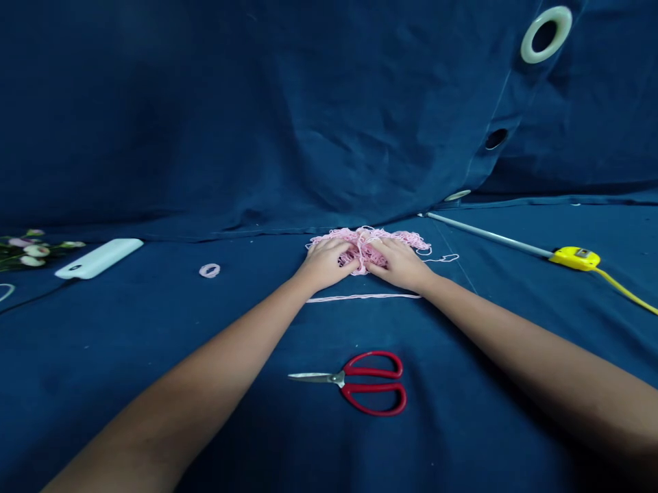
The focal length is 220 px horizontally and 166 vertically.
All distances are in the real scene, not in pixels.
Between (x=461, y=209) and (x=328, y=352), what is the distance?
0.601m

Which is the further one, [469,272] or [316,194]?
[316,194]

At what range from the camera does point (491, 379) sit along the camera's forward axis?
0.812ft

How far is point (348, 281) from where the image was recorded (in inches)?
16.14

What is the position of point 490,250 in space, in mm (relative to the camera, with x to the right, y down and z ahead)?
(356, 11, 435)

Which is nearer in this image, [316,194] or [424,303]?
[424,303]

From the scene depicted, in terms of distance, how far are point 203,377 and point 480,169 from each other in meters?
0.681

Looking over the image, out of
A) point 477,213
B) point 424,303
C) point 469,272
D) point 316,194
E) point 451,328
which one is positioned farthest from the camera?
point 477,213

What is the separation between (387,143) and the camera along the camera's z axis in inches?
16.18

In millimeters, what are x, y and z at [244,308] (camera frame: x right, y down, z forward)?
(-148, 149, 408)

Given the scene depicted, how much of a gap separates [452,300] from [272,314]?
25.9 centimetres

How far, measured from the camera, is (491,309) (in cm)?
26.7

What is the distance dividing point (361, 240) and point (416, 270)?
0.409 ft

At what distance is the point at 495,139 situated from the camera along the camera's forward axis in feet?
1.339

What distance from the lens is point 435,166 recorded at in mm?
438

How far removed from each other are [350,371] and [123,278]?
0.489 m

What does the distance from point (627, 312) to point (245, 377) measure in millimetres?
560

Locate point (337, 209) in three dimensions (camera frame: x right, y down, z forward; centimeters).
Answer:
(2.5, -12.4, 53.3)

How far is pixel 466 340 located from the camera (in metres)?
0.287

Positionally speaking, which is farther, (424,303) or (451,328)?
(424,303)

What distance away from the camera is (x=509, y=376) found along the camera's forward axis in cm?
23.2

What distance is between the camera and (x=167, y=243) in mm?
595

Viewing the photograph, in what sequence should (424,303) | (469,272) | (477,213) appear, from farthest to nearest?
(477,213) → (469,272) → (424,303)
